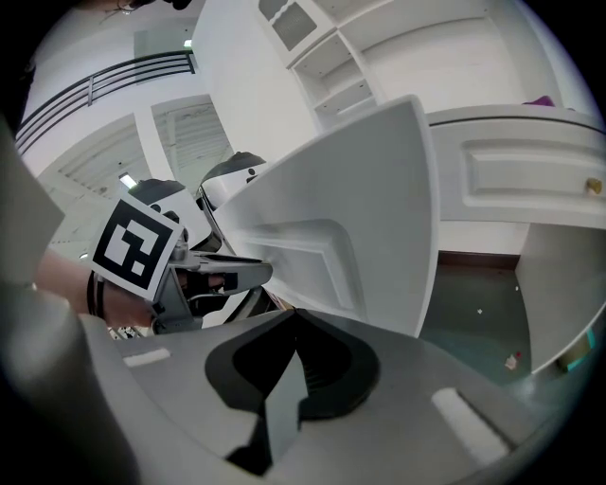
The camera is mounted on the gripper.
- I'm wondering how far the point at (x=200, y=269) is from the point at (x=204, y=165).
[1] 147 centimeters
[2] 221 centimeters
[3] 494 centimeters
[4] 330 centimeters
- 3
- What's the camera depth reading for the point at (x=193, y=134)?
[1] 206 centimeters
[2] 103 centimeters
- 1
- What's the distance from my viewpoint to the point at (x=204, y=165)?
[1] 686 centimeters
[2] 351 centimeters
- 2
- How far away does the point at (x=200, y=269) sit from the point where this was shot?
[1] 4 centimeters
[2] 11 centimeters
[3] 7 centimeters
[4] 19 centimeters
- 2
